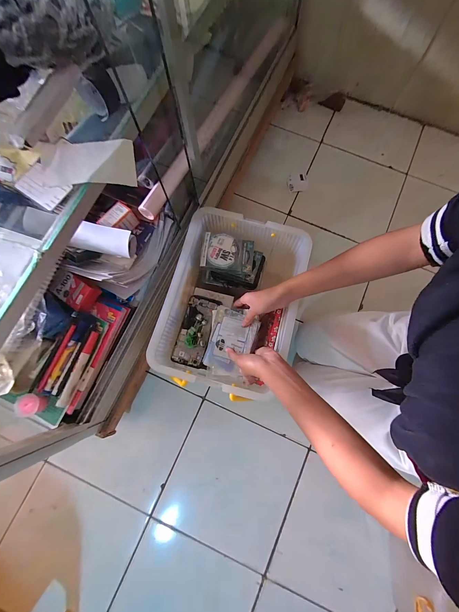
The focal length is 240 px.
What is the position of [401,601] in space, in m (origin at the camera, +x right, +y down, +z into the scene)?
(0.376, 0.644, 0.488)

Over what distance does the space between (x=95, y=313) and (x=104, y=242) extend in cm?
14.8

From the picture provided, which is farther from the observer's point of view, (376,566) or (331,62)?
(331,62)

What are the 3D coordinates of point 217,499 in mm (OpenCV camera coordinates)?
(-27, 477, 579)

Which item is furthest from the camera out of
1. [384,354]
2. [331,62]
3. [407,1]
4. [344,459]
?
[331,62]

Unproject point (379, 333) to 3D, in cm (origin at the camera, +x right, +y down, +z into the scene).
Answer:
(31.0, 5.8, 48.0)

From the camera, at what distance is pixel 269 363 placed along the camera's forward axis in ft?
1.24

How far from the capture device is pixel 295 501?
60.0 centimetres

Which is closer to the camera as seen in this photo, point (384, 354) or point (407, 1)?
point (384, 354)

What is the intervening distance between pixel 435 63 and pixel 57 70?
38.65 inches

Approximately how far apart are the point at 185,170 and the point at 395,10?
802 mm

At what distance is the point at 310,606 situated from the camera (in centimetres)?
50.6

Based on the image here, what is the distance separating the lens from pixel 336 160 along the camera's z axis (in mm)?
782

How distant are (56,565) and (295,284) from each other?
83.2cm

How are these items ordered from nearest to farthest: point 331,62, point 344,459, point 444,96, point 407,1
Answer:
point 344,459 < point 407,1 < point 444,96 < point 331,62

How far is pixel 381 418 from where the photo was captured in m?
0.43

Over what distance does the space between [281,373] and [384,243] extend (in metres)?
0.25

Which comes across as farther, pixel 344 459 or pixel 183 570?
pixel 183 570

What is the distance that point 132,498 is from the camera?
58.4 centimetres

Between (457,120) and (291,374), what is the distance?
3.465ft

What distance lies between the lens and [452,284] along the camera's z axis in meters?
0.23

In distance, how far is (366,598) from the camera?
0.50 meters

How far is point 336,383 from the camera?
1.631ft
